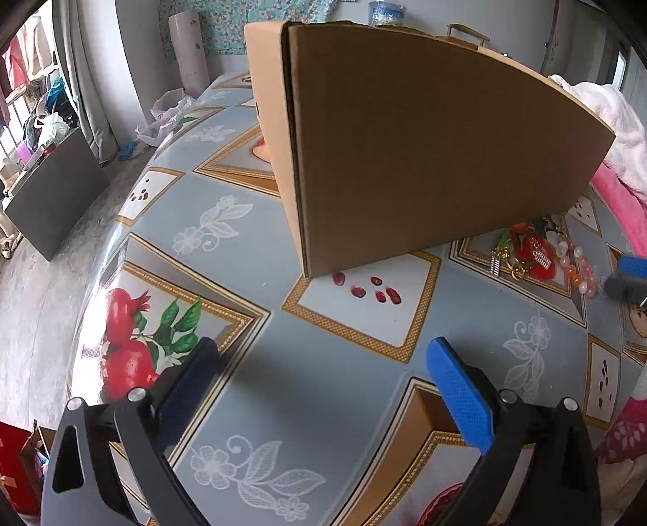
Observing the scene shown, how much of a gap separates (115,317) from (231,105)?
285 millimetres

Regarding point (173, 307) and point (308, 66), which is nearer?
point (308, 66)

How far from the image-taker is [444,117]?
2.66 inches

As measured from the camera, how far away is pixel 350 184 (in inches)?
3.35

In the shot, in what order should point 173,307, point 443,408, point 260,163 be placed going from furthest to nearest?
point 260,163 → point 173,307 → point 443,408

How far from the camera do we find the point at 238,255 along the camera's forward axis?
139 millimetres

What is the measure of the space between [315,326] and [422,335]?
5.2 cm

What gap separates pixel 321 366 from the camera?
106mm

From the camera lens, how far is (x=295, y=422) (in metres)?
0.092

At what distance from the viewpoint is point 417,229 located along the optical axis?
120mm

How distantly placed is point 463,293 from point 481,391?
7.0cm

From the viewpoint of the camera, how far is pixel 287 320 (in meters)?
0.119

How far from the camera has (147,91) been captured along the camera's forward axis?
994mm

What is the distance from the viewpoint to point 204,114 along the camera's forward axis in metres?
0.263

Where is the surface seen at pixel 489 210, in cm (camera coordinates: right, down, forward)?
(9.6, -3.1, 12.5)

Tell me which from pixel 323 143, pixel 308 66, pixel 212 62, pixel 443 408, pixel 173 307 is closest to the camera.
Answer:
pixel 308 66

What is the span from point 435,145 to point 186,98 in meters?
1.609

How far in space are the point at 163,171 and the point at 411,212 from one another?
21.2 centimetres

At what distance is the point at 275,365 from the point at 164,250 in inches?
4.04

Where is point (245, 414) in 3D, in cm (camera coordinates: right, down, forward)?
(-3.3, 6.5, 9.3)

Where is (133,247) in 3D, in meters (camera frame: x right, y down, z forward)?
(-0.131, -0.012, 0.143)

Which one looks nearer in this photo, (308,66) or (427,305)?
(308,66)

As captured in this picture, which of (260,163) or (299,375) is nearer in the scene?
(299,375)
